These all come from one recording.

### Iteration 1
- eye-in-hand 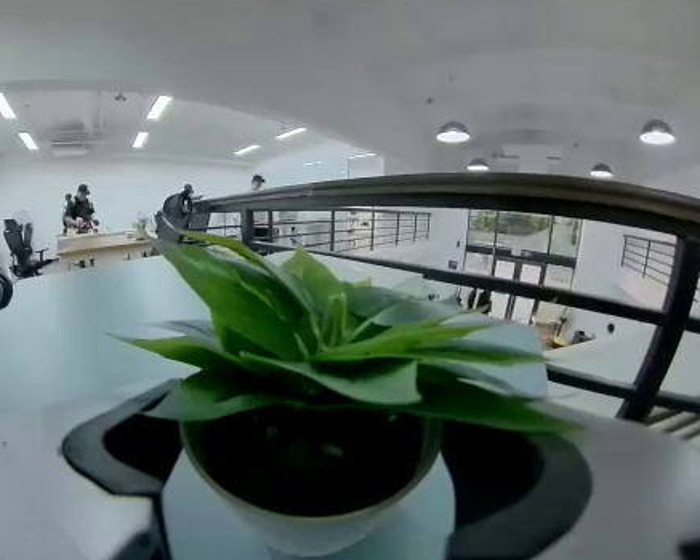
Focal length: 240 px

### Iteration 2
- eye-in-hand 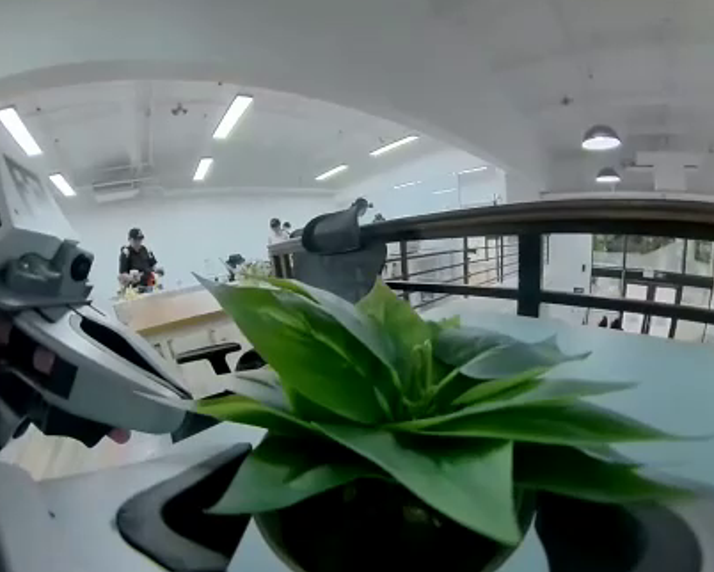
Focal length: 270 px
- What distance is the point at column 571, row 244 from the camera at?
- It's roughly 19.7 feet from the lens.
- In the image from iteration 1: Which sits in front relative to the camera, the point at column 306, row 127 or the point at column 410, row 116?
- That would be the point at column 306, row 127.
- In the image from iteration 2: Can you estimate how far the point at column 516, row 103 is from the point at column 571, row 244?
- It's about 14.3 feet.
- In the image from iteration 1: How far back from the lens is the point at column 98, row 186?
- The camera is 13.0 feet from the point at column 98, row 186.
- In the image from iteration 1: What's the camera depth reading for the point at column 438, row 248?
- I'd say 25.7 feet.
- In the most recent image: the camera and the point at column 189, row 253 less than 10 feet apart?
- No.
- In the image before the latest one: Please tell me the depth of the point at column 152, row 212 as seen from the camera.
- Close to 17.8 feet.
